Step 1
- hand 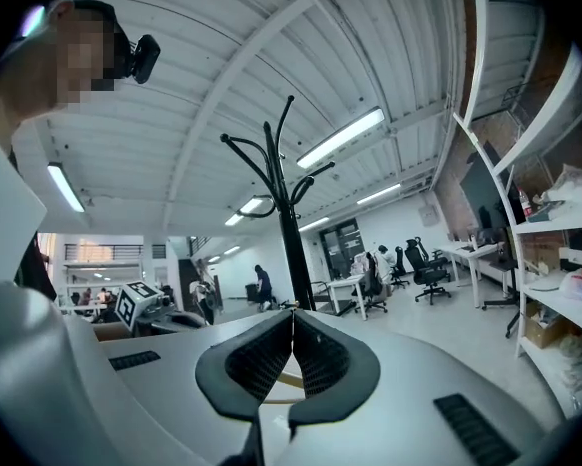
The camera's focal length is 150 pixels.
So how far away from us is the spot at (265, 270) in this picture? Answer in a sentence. It's roughly 459 cm from the lens.
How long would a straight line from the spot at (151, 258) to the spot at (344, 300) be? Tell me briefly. About 465 cm.
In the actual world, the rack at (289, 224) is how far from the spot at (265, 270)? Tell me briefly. Best guess: 442 cm.
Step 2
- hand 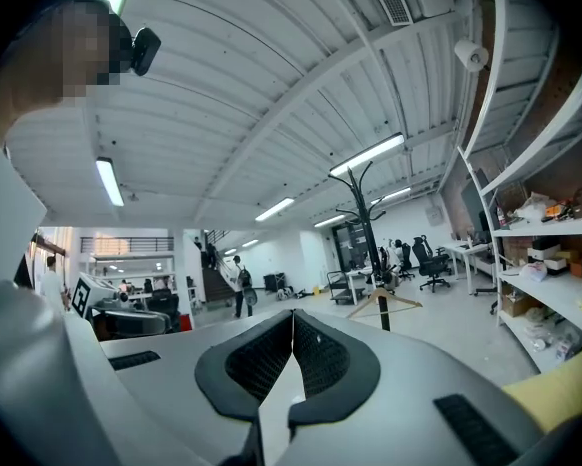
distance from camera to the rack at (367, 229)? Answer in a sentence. It's roughly 85 cm from the lens.
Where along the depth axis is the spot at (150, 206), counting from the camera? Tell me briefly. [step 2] Roughly 262 cm.
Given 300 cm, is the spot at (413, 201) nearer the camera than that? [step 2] No
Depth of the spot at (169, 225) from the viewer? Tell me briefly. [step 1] 320 cm or so.
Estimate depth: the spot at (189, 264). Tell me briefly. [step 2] Depth: 480 cm.
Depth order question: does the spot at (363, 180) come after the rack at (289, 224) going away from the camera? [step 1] Yes
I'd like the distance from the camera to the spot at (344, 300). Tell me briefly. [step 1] 318 cm or so.
